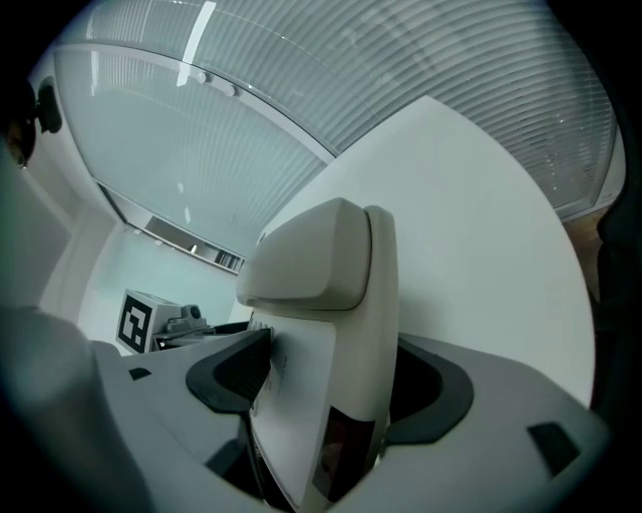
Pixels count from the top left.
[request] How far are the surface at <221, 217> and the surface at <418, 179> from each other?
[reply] Approx. 86.1 centimeters
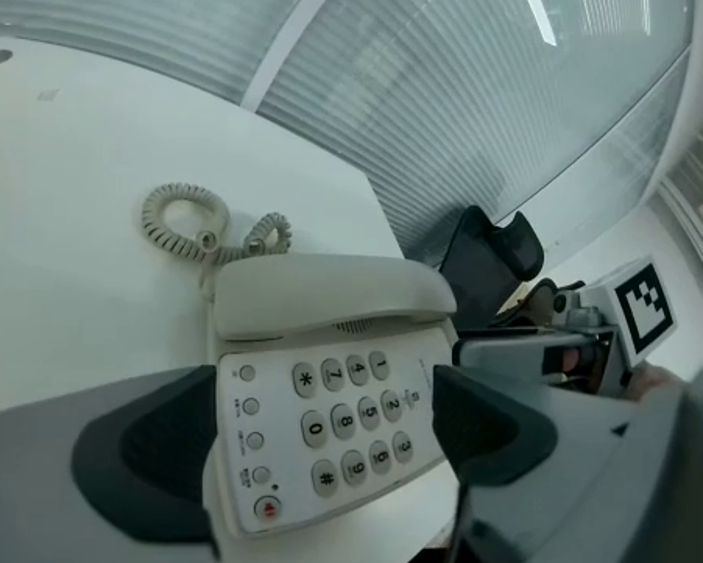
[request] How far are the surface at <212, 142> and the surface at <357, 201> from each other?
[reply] Approx. 24.8 centimeters
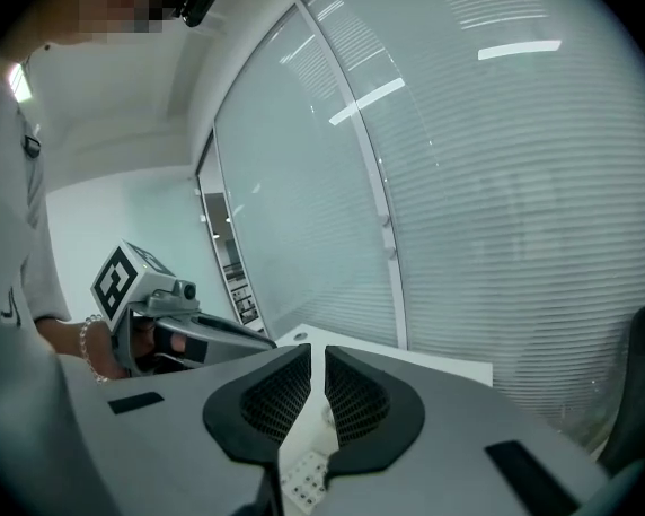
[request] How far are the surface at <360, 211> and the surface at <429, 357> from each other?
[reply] Approx. 48.3 centimeters
